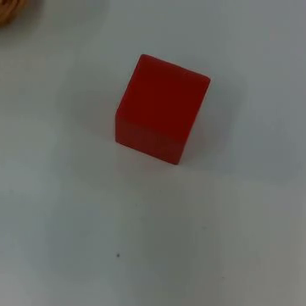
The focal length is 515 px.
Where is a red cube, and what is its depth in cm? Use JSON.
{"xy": [162, 107], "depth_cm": 32.8}
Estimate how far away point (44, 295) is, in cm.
34.6
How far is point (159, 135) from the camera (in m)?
0.329
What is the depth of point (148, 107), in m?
0.328
